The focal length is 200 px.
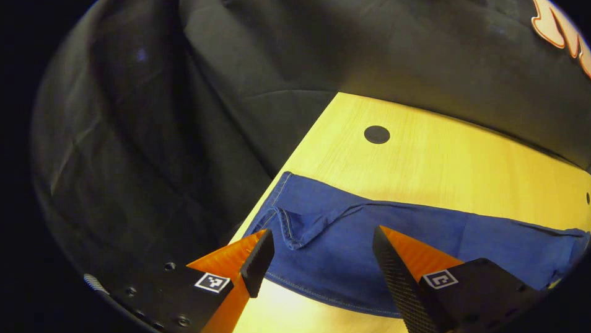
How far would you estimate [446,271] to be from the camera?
60 millimetres

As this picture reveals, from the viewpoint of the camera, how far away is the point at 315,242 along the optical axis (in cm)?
25.8

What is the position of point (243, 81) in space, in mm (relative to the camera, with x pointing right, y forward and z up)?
(-160, 521, 278)

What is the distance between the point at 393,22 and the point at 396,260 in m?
0.378

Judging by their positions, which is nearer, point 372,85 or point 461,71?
point 461,71

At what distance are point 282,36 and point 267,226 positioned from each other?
44.0cm

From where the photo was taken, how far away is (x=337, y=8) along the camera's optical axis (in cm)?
24.4

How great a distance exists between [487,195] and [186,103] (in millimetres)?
770

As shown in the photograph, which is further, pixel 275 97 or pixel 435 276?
pixel 275 97

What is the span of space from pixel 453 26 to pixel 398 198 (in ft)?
1.148

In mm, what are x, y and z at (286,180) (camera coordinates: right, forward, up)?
(-16, 336, -28)

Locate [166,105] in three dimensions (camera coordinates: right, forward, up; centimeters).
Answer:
(-36.7, 44.5, 18.1)

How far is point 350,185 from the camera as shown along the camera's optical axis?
1.039 ft

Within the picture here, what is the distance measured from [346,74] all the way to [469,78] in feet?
0.899

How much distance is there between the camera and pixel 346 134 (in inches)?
15.34

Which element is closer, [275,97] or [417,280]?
[417,280]

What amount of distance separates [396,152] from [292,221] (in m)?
0.233

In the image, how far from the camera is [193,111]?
1.741 feet

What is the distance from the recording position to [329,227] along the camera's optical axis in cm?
26.7

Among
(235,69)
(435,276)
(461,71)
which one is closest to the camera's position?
(435,276)

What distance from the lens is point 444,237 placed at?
0.213m

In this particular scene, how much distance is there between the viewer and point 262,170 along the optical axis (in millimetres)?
822

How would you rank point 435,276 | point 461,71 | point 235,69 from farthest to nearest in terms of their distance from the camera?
point 235,69, point 461,71, point 435,276
